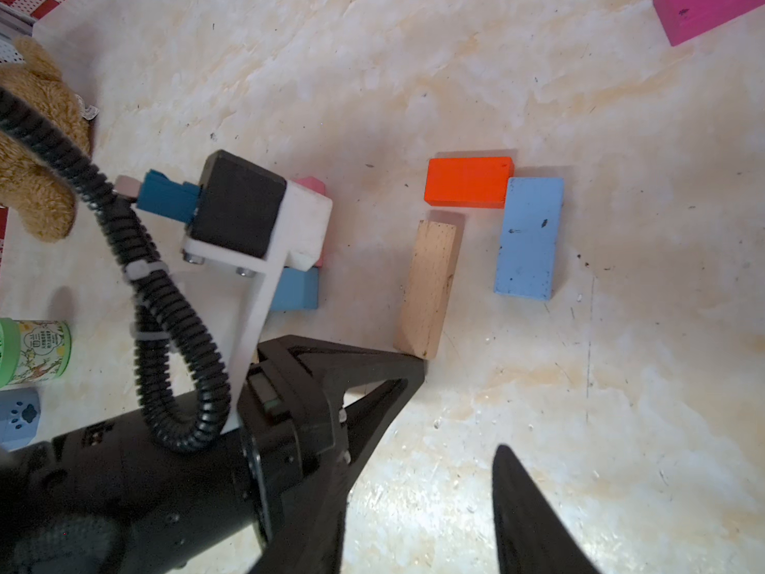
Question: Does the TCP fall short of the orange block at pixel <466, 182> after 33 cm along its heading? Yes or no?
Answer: no

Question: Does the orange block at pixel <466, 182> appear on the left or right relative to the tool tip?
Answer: right

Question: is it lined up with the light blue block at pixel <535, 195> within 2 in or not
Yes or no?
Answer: no

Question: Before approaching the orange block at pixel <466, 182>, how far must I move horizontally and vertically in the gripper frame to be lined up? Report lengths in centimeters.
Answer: right by 3.0 cm and up by 4.2 cm

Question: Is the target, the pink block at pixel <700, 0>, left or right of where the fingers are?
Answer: right

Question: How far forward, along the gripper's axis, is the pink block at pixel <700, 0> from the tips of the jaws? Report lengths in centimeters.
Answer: around 14.0 cm

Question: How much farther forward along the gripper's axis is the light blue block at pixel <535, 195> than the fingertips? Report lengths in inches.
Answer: around 4.8 in

